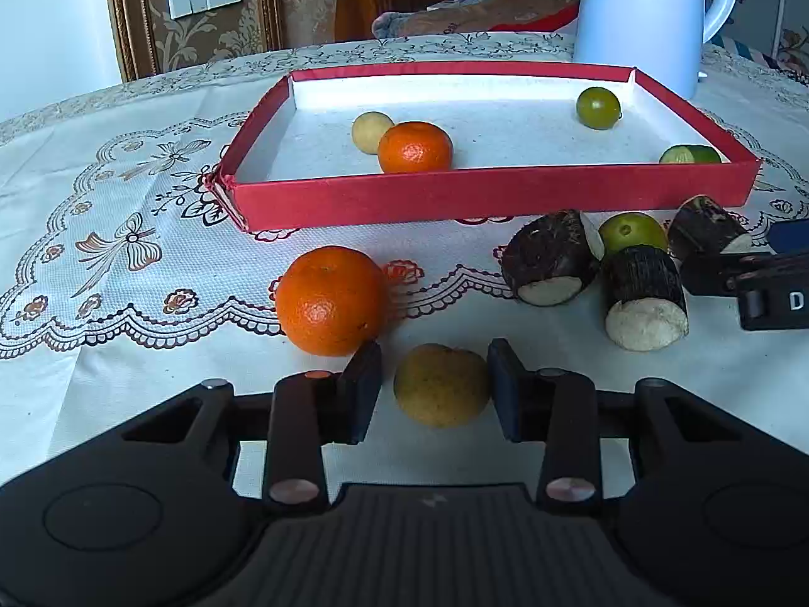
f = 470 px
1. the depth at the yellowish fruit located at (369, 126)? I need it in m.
0.300 m
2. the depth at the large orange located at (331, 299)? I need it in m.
0.158 m
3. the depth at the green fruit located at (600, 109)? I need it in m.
0.334 m
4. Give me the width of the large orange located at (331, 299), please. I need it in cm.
4.1 cm
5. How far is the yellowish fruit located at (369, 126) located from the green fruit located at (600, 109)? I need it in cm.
17.4 cm
